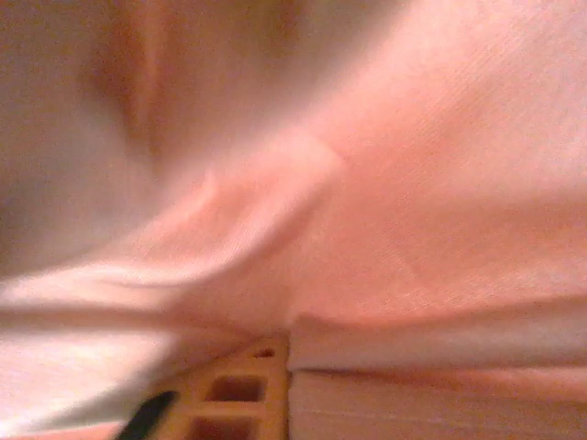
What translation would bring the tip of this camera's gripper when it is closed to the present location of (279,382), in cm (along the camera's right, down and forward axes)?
(-0.3, -0.3, -2.7)

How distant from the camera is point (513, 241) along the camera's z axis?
85 mm

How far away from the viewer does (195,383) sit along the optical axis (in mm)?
67

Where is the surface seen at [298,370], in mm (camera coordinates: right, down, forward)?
(2, 31, 72)

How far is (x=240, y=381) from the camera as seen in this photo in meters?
0.072

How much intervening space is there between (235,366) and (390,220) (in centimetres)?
4.9

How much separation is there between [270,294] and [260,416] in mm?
35

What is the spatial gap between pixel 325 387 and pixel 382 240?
0.123ft

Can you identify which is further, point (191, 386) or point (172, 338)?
point (172, 338)

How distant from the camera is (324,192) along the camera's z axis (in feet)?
0.289

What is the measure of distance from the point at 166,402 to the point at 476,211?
0.258 ft

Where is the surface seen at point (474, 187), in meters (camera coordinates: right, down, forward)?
(0.044, -0.007, 0.085)

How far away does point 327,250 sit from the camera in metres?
0.089

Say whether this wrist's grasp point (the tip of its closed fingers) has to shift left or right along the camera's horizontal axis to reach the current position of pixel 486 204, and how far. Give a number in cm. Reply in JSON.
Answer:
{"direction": "right", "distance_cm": 4.7}

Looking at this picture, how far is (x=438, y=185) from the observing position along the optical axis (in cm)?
8.6

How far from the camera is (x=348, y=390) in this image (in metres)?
0.064

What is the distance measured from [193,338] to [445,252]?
0.217ft

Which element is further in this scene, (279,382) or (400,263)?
(400,263)

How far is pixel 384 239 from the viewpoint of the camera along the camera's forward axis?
88 millimetres

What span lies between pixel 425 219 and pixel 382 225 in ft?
0.034

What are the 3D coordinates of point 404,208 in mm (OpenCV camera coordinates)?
(28, -2, 87)

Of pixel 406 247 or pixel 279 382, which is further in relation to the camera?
pixel 406 247

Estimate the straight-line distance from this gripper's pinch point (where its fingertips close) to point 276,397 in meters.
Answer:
0.032

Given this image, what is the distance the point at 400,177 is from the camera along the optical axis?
8.7 cm
